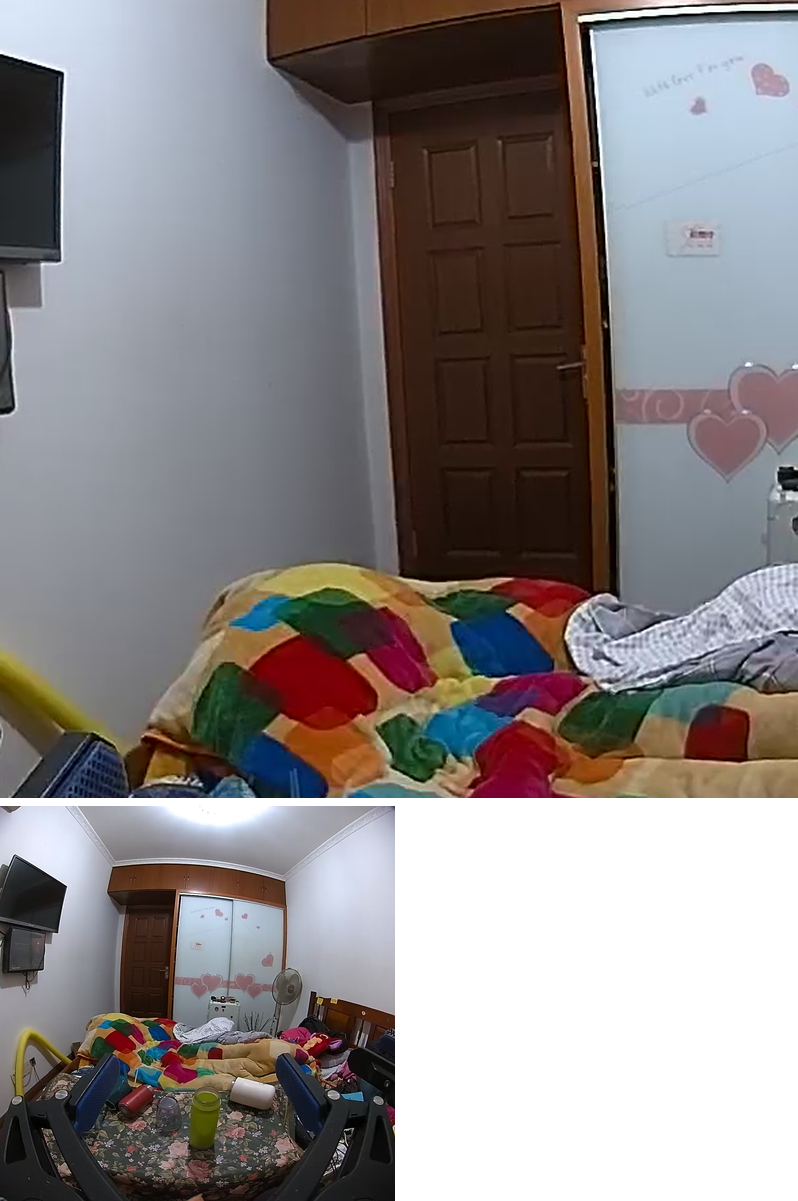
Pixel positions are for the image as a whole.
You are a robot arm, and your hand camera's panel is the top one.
depth of the surface at column 57, row 131 (feet) = 5.5
far object the surface at column 445, row 418 vs the surface at column 756, row 90 = surface at column 445, row 418
Euclidean the surface at column 147, row 385–the surface at column 445, row 418 (feet) = 4.6
depth order the surface at column 396, row 785 vs the surface at column 147, row 385 - farther = surface at column 147, row 385
the surface at column 756, row 90 → the surface at column 396, row 785 length (feet) = 6.9
